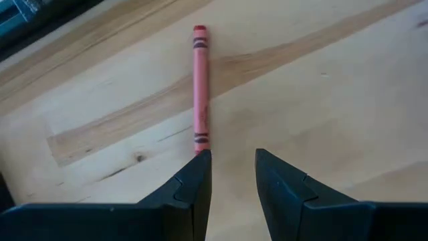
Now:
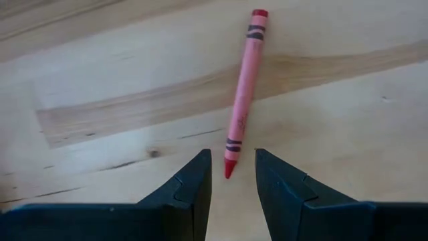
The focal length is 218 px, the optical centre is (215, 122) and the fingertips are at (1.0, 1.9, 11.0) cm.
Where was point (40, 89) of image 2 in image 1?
[48, 120]
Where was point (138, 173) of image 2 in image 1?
[129, 178]
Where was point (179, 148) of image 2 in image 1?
[159, 149]
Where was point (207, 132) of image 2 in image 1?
[179, 132]
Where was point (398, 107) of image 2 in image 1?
[339, 80]
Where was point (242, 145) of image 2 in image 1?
[208, 136]
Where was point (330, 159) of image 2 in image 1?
[290, 136]
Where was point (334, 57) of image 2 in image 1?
[270, 49]
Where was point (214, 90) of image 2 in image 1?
[177, 95]
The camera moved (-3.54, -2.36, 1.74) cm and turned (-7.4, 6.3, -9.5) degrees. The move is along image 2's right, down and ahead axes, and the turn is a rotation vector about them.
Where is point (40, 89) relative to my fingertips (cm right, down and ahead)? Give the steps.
In image 1: (48, 120)
Lens distortion: small
Without the rotation = (48, 120) rotated by (7.4, -6.3, 9.5) degrees = (8, 57)
Shift in x = 8 − 40 = -32 px
Pixels from centre = 8 − 215 = -207 px
Depth = (focal length × move right − pixels from centre × move ahead) ÷ shift = (218 × (-3.54) − (-207) × 1.74) ÷ (-32) = (-771.72 − (-360.18)) ÷ (-32) = -411.54 ÷ (-32) = 12.9 cm
Right of the camera ≈ -10.5 cm
Down from the camera ≈ -2.0 cm
From the fingertips = (right, down, depth) − fingertips = (-10.5, -2.0, 12.9) − (1.0, 1.9, 11.0) = (-11.5, -3.9, 1.9) cm
If I closed now, would that point be between the fingertips? no
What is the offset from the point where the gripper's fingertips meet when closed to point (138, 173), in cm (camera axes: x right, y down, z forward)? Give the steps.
In image 1: (129, 178)
Lens distortion: small
Without the rotation = (129, 178) rotated by (7.4, -6.3, 9.5) degrees = (96, 134)
Shift in x = 96 − 138 = -42 px
Pixels from centre = 96 − 215 = -119 px
Depth = (focal length × move right − pixels from centre × move ahead) ÷ shift = (218 × (-3.54) − (-119) × 1.74) ÷ (-42) = (-771.72 − (-207.06)) ÷ (-42) = -564.66 ÷ (-42) = 13.4 cm
Right of the camera = (x − centre x) × depth ÷ focal length = (138 − 215) × 13.4 ÷ 218 = -4.7 cm
Down from the camera = (y − centre y) × depth ÷ focal length = (173 − 122) × 13.4 ÷ 218 = 3.1 cm
From the fingertips = (right, down, depth) − fingertips = (-4.7, 3.1, 13.4) − (1.0, 1.9, 11.0) = (-5.7, 1.2, 2.4) cm
If I closed now, would that point be between the fingertips? no
